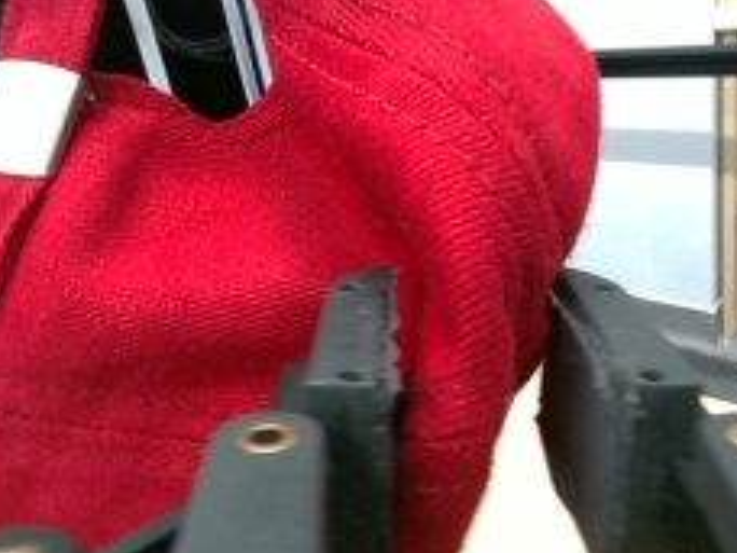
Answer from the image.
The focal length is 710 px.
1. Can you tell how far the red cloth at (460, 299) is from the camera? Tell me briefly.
About 0.085 meters from the camera.
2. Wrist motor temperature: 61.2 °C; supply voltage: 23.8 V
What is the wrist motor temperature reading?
The wrist motor temperature is 61.2 °C.
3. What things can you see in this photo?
A red piece of fabric with a white tag, two dark gripper jaws, and a black rod are in view.
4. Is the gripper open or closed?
It is open.
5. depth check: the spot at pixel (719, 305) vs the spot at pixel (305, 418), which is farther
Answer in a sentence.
The spot at pixel (719, 305) is farther.
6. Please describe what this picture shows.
The picture shows a close-up of a dark gripper with its jaws on either side of a fold of red fabric, with a bright, blurry background.
